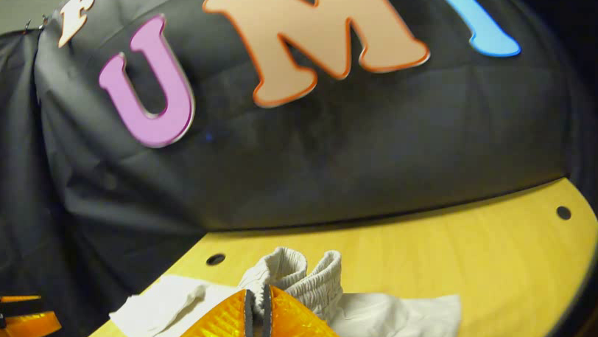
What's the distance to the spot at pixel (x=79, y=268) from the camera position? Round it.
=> It's roughly 0.51m from the lens.
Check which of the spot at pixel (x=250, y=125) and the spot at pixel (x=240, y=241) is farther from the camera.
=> The spot at pixel (x=240, y=241), by depth.
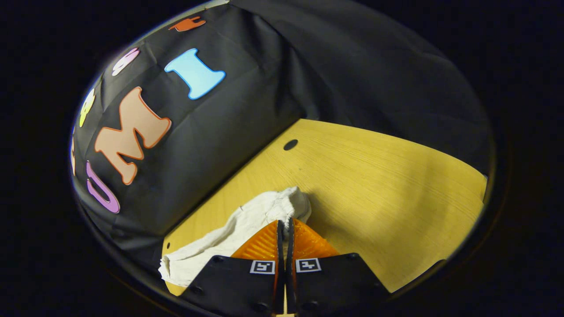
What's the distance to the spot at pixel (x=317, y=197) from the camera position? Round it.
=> It's roughly 0.26m from the lens.
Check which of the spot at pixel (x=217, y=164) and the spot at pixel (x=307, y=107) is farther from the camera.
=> The spot at pixel (x=307, y=107), by depth.
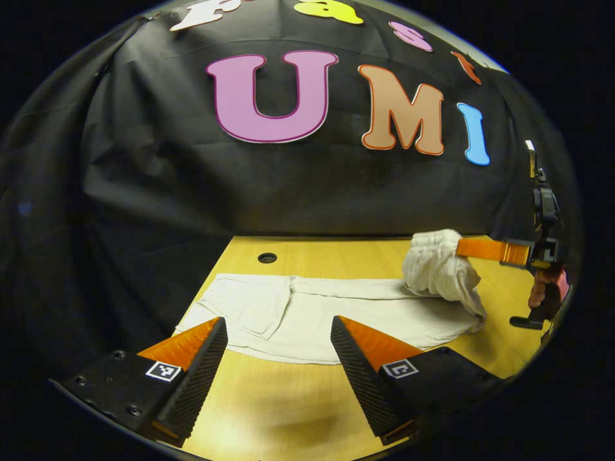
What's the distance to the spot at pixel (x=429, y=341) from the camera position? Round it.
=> It's roughly 0.25m from the lens.
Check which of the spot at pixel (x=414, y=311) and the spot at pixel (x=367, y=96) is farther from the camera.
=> The spot at pixel (x=367, y=96), by depth.
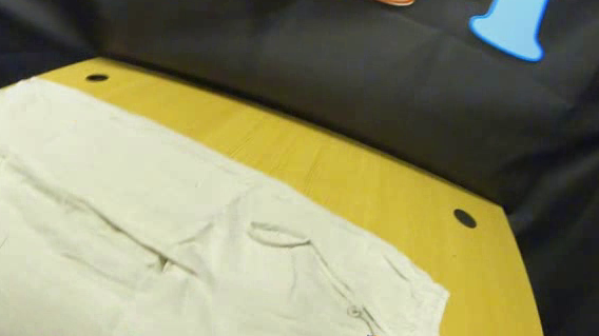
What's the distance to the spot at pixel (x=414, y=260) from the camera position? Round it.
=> It's roughly 0.44m from the lens.
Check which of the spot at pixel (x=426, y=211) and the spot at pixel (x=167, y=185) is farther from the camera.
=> The spot at pixel (x=426, y=211), by depth.
